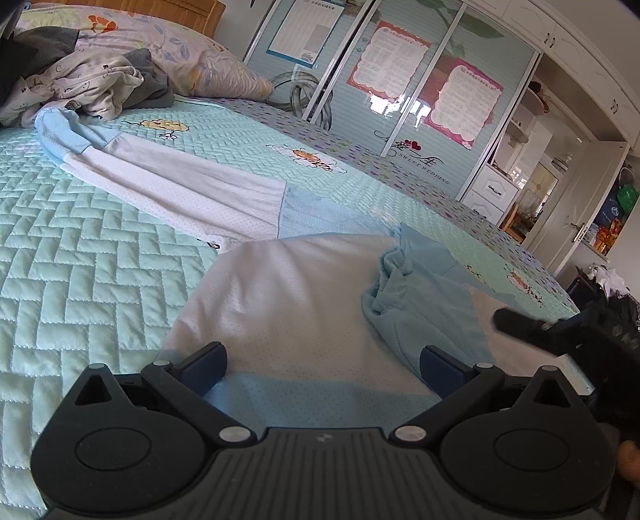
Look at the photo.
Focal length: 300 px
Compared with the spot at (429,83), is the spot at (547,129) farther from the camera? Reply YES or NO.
YES
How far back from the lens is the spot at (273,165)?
Roughly 0.43 m.
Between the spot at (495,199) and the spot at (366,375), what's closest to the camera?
The spot at (366,375), by the look of it.
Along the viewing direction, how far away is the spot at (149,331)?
Approximately 0.13 m.
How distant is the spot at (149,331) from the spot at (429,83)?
Straight line: 2.36 m.
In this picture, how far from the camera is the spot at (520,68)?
Depth: 1.50 m.
